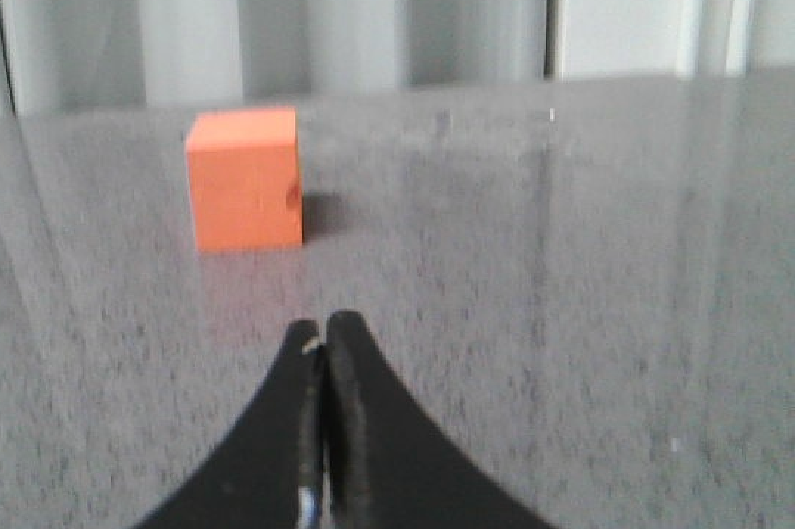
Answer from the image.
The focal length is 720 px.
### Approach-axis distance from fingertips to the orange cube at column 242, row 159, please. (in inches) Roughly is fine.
about 11 in

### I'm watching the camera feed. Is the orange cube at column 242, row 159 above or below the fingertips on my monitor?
above

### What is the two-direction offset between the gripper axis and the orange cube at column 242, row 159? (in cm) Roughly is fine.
left 4 cm, down 6 cm

